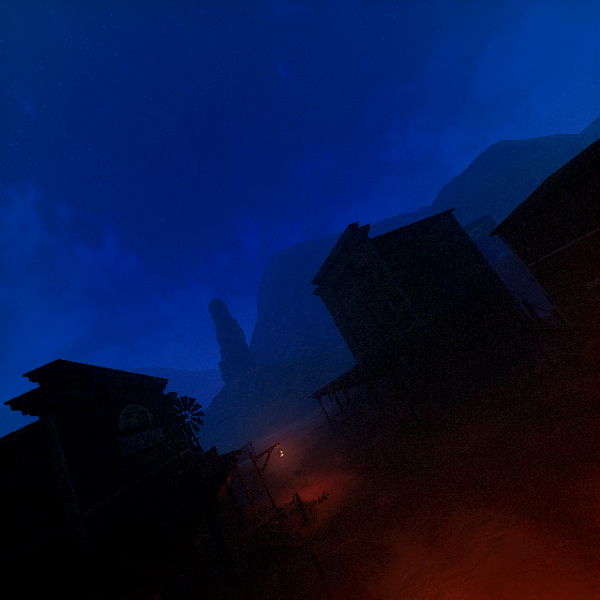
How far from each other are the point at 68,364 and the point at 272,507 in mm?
13726

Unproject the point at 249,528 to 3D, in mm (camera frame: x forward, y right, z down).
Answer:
(12789, -2138, 9732)

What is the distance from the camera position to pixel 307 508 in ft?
46.8

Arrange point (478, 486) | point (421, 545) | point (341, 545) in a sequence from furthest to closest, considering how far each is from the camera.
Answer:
point (341, 545)
point (478, 486)
point (421, 545)

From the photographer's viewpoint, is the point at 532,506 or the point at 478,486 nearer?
the point at 532,506

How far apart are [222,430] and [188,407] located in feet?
175

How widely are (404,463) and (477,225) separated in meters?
49.0

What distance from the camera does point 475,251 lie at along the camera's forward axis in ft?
71.5

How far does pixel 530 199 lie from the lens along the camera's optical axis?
43.9 ft

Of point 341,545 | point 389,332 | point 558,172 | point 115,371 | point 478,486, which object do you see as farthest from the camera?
point 389,332

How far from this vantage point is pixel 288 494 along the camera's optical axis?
697 inches

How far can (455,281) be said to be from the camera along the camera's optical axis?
24.5 m

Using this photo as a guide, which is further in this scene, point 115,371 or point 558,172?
point 558,172

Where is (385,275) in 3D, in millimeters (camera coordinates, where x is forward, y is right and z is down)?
(19453, 5562, -1611)

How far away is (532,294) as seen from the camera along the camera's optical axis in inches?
1250

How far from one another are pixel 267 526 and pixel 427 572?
24.5 feet

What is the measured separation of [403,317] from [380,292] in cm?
233

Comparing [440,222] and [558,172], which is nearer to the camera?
[558,172]

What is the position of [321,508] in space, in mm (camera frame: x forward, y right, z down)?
(13578, 955, 9441)

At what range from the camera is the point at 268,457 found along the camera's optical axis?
52.4 ft

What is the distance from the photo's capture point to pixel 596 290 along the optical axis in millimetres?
12820

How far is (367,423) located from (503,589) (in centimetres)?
1505

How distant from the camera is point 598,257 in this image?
11539 millimetres
